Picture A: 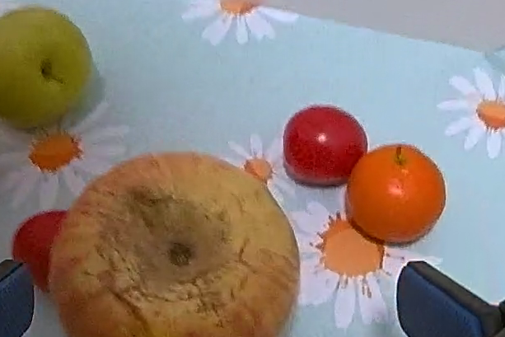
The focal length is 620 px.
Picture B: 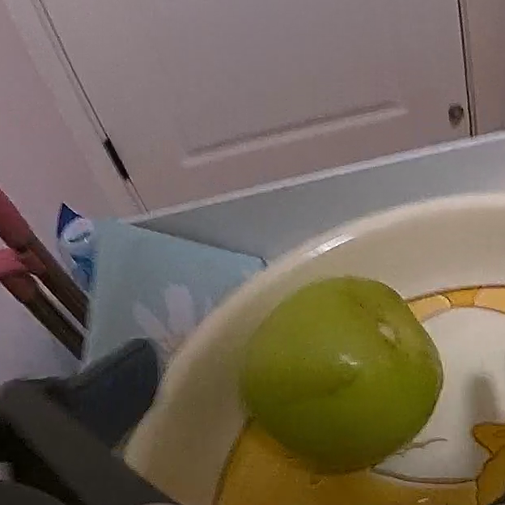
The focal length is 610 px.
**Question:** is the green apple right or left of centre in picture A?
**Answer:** Left.

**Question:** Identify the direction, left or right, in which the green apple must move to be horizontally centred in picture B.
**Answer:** Left.

